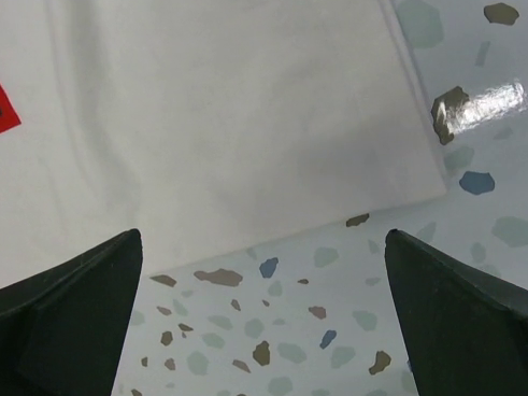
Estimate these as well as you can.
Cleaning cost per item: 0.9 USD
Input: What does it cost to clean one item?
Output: 0.9 USD
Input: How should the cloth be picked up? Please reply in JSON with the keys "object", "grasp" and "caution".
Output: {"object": "white cloth", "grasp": "pinch a free edge or corner and lift slowly", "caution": "it is soft and will droop or fold when lifted"}
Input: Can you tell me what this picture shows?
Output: A piece of white fabric lies on a pale, terrazzo-patterned surface, with a bit of something red at the left edge and two dark gripper fingers reaching in from the lower corners.
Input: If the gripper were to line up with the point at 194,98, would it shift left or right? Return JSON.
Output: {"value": "left"}
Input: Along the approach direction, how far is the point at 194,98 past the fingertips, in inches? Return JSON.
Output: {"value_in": 3.9}
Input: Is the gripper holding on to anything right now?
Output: No, its fingers are open with nothing held between them.
